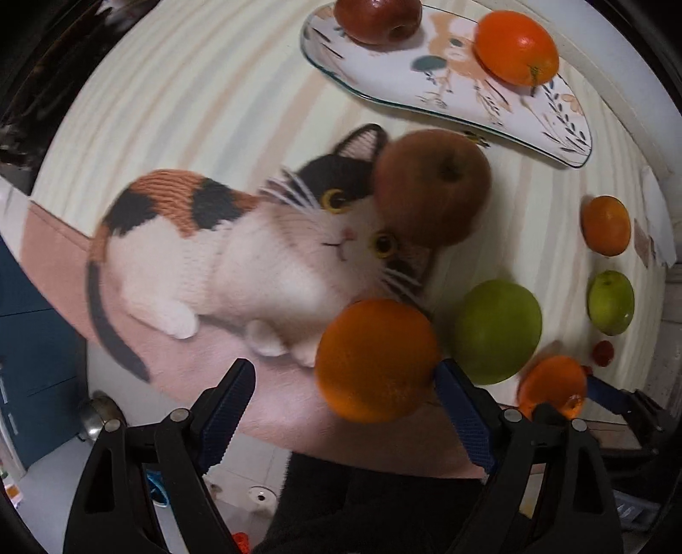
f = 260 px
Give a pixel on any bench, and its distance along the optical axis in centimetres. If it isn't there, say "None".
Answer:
None
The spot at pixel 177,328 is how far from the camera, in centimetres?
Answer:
Around 14.9 centimeters
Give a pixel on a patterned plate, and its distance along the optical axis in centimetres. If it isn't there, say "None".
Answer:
533,114, 14.7 centimeters
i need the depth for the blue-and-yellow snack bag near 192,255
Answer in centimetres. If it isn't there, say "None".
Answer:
None
